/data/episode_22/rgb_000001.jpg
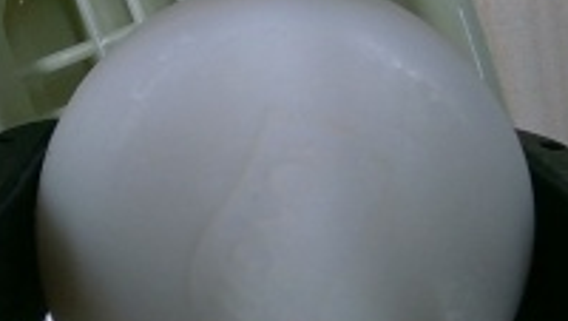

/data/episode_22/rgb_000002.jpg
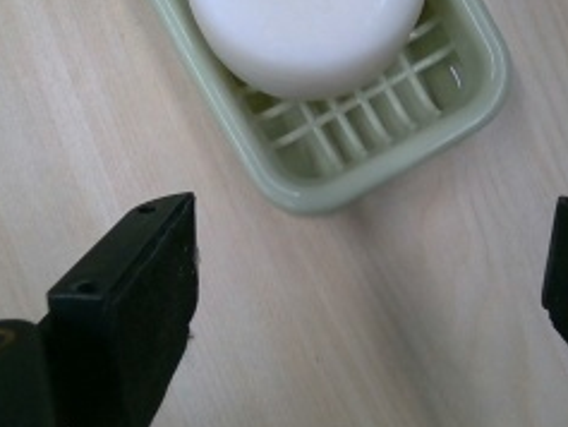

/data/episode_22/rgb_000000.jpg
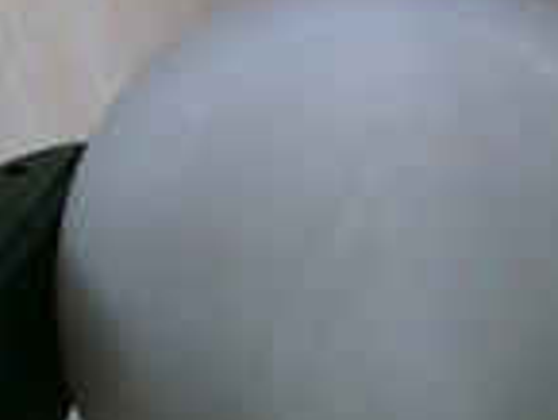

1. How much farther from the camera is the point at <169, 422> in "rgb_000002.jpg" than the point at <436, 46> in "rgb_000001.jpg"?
11.7 cm
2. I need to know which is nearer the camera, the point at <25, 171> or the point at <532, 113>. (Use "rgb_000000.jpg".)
The point at <532, 113>
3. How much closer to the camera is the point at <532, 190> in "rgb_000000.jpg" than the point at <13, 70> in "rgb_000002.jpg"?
12.3 cm
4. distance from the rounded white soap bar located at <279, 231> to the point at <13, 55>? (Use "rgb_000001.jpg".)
6.4 cm
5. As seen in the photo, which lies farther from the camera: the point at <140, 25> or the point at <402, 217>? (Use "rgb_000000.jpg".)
The point at <140, 25>
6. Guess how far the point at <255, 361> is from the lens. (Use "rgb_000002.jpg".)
18.7 cm
